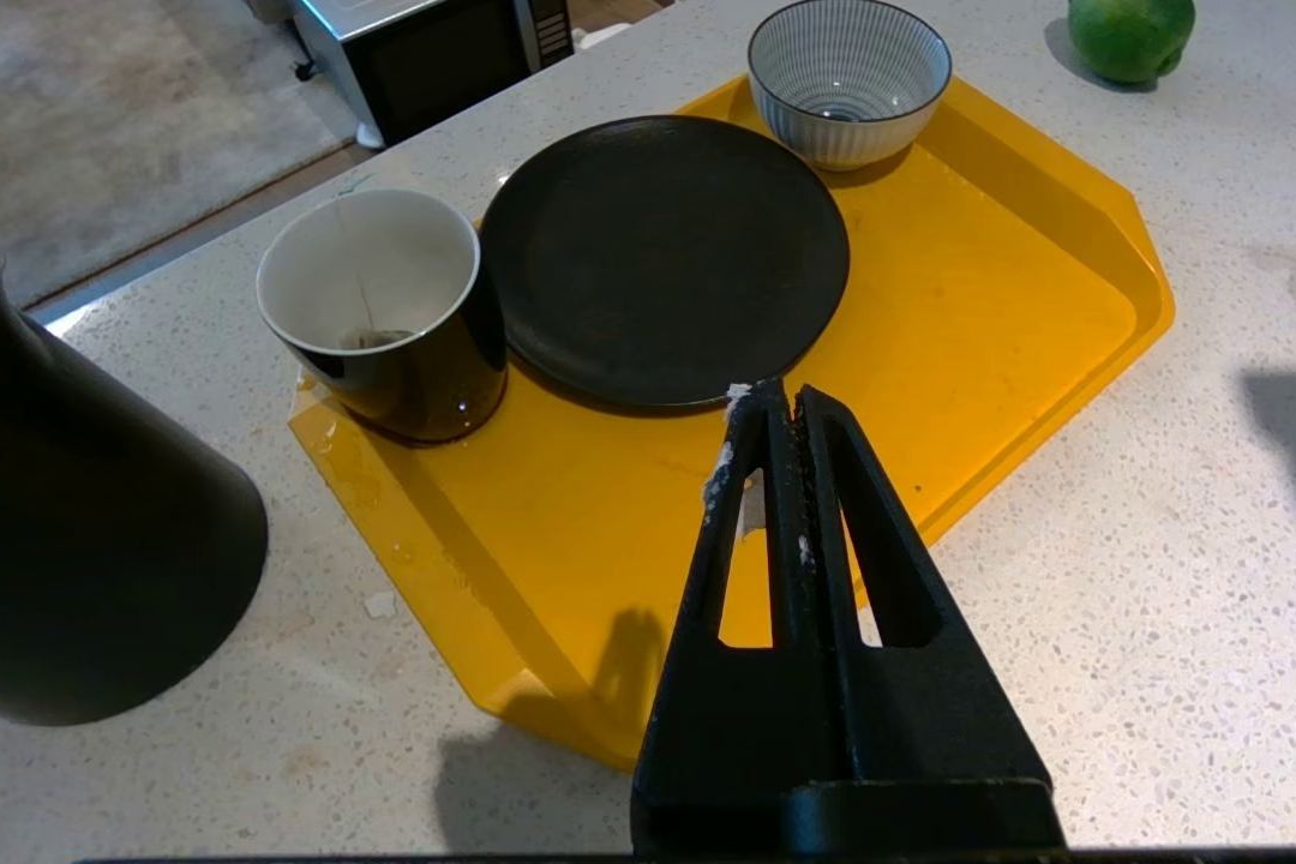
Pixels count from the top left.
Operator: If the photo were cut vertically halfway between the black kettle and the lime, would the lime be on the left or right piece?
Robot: Right.
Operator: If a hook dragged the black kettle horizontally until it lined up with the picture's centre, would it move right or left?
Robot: Right.
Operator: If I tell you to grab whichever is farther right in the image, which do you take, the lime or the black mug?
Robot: The lime.
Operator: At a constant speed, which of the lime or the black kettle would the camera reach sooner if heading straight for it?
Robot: The black kettle.
